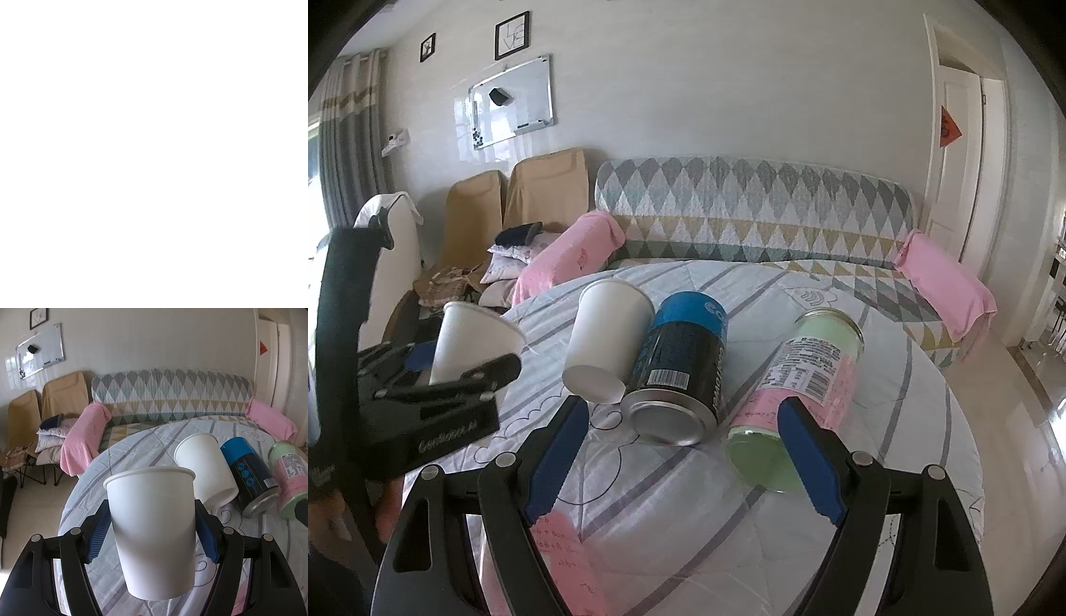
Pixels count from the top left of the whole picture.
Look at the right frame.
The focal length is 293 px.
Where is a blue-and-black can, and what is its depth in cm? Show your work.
Pixel: (683, 370)
Endpoints: (634, 362), (721, 372)
Apparent size = sqrt((721 - 634)**2 + (372 - 362)**2) = 88 px
True size ~ 5.9 cm
Depth = focal length * true size / apparent size = 293 * 5.9 / 88 = 19.6 cm
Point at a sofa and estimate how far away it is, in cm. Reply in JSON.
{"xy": [754, 214], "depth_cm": 117.8}
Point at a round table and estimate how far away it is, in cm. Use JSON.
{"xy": [900, 380], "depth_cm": 22.3}
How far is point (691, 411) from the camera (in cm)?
16.9
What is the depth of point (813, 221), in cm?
116.1
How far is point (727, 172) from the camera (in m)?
1.15
